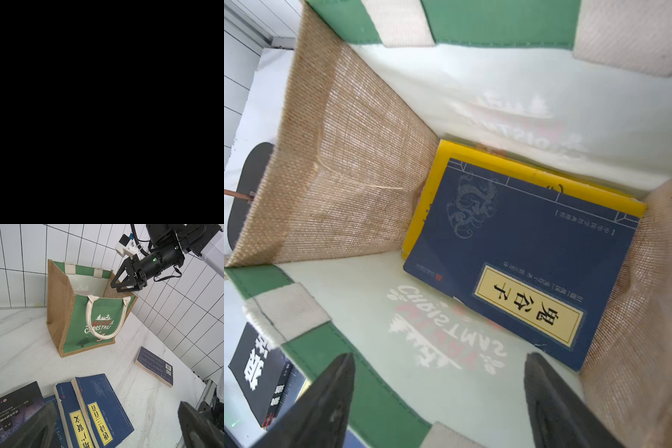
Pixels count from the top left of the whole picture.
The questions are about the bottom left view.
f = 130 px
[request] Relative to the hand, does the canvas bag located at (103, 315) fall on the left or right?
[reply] left
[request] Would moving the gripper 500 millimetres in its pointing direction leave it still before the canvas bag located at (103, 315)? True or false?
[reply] false
